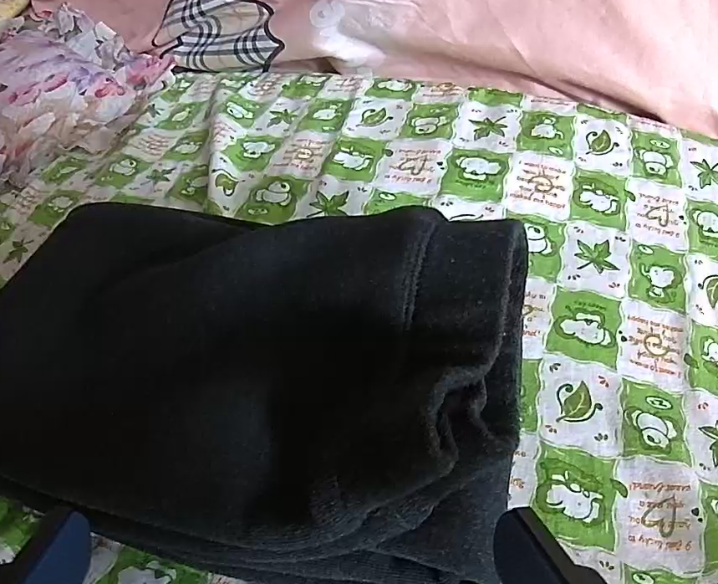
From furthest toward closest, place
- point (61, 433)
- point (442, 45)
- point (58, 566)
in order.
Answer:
point (442, 45), point (61, 433), point (58, 566)

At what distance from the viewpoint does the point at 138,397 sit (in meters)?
0.16

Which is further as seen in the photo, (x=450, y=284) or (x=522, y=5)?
(x=522, y=5)

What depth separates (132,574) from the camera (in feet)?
0.53

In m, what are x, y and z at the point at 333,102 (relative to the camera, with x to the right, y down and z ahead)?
(-0.017, -0.150, 0.388)

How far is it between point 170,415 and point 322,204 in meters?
0.19

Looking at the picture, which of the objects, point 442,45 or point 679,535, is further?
point 442,45

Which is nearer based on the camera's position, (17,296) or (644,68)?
(17,296)

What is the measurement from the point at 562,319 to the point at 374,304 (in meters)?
0.14

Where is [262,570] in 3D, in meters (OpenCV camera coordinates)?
(-0.030, 0.091, 0.149)

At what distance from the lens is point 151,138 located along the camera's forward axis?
16.36 inches

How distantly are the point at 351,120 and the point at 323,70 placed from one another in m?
0.11

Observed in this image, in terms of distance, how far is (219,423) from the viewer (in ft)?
0.50

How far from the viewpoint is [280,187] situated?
0.33 m

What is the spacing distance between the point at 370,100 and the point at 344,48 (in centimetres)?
6.4

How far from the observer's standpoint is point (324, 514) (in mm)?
121

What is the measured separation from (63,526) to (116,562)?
0.10m

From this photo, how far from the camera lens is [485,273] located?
0.512ft

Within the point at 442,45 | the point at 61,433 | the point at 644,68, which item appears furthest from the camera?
the point at 442,45

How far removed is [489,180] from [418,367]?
0.20 m

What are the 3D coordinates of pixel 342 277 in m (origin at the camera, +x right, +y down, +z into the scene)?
(-0.005, -0.005, 0.171)

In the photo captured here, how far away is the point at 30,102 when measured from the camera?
41.7 centimetres

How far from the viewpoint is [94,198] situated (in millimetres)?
353
